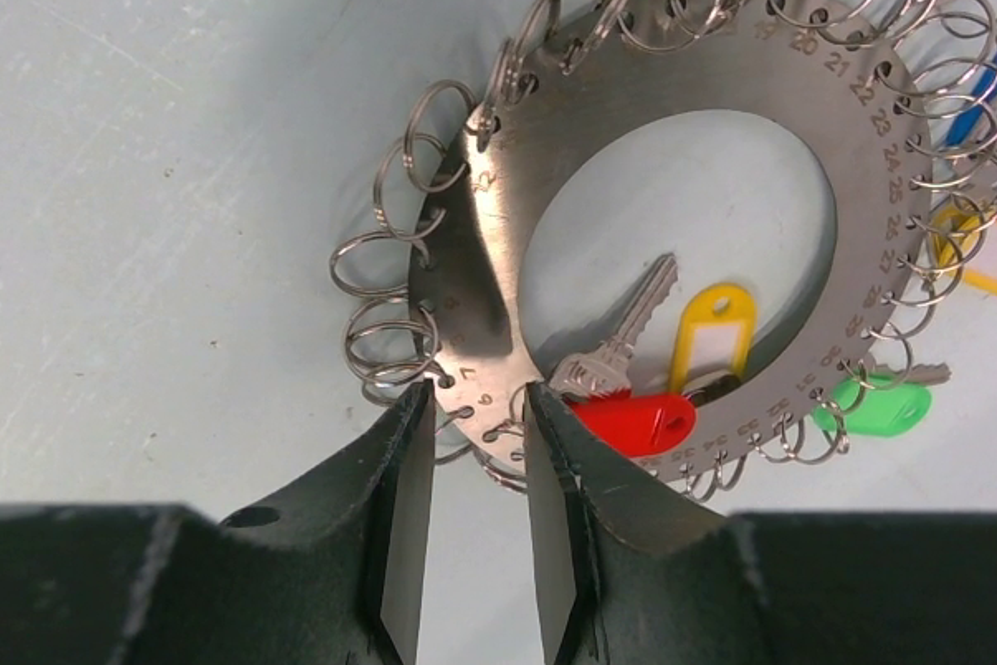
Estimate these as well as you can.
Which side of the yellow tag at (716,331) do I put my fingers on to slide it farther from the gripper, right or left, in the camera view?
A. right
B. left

B

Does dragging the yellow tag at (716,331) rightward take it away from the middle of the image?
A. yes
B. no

A

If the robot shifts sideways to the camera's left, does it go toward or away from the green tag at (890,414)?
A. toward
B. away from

B

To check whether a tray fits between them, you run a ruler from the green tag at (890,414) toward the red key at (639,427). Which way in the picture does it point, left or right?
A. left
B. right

A

